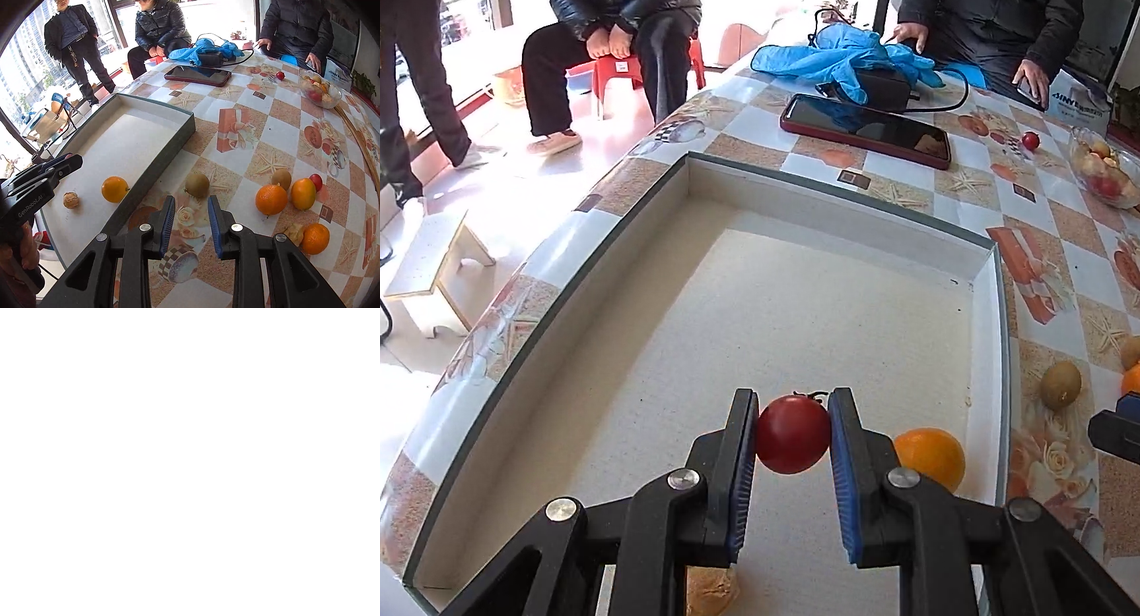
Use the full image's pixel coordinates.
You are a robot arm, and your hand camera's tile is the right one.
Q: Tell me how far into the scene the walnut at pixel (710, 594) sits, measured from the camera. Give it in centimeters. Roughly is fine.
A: around 11cm
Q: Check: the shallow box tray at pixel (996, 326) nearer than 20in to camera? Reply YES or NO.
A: YES
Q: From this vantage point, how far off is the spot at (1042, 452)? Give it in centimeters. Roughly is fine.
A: around 17cm
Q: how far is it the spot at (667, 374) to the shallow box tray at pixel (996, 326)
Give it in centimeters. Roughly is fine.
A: around 17cm
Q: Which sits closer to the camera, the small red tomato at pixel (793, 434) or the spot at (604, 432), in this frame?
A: the small red tomato at pixel (793, 434)
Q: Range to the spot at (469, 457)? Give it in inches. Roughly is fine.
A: around 5in
